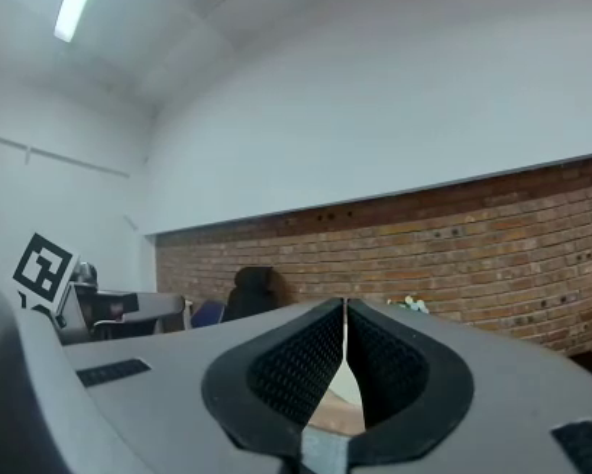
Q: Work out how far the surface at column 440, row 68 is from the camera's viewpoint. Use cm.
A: 72 cm
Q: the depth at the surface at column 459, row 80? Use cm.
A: 67 cm
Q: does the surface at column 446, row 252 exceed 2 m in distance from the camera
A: nope
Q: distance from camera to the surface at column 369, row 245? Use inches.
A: 44 in
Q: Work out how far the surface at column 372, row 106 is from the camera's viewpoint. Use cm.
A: 95 cm
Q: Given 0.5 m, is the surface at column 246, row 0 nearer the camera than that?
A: nope
